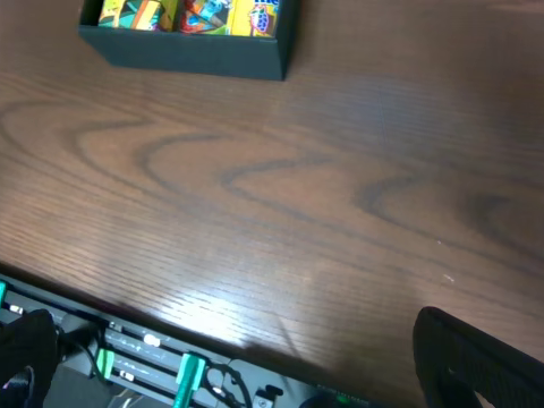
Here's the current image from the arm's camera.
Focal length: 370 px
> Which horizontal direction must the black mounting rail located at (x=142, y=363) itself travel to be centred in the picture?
Right
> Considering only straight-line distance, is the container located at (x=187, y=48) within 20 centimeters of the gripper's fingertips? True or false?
False
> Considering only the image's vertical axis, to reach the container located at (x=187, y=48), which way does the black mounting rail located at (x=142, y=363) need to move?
Up
